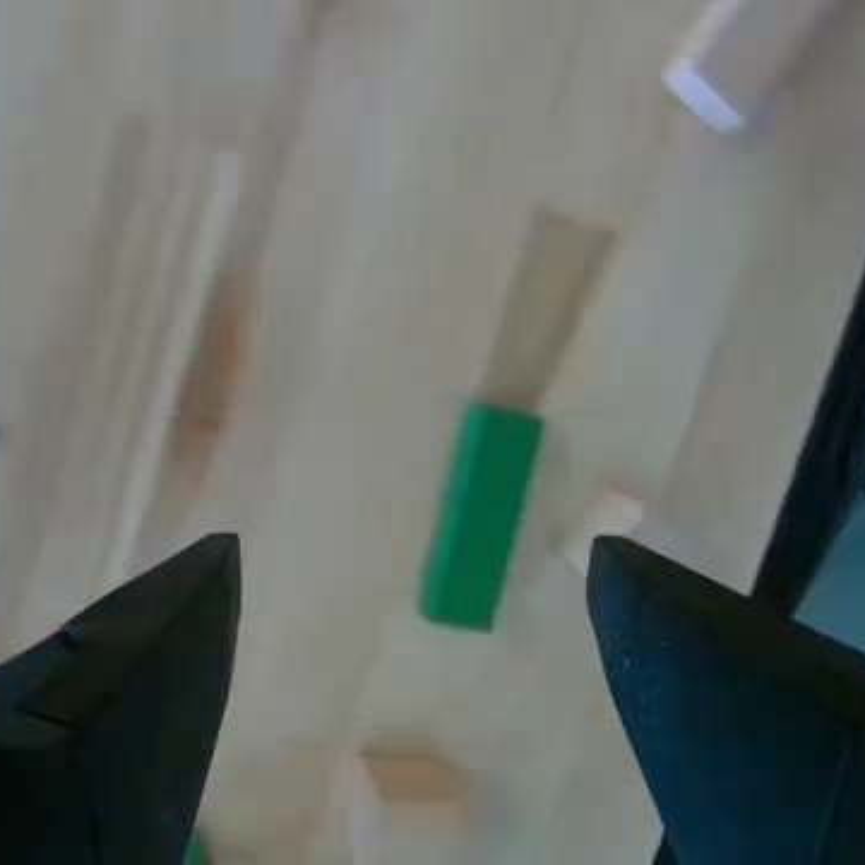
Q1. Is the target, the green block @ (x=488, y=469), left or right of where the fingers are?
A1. right

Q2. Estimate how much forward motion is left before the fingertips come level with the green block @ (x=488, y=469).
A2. 6 inches

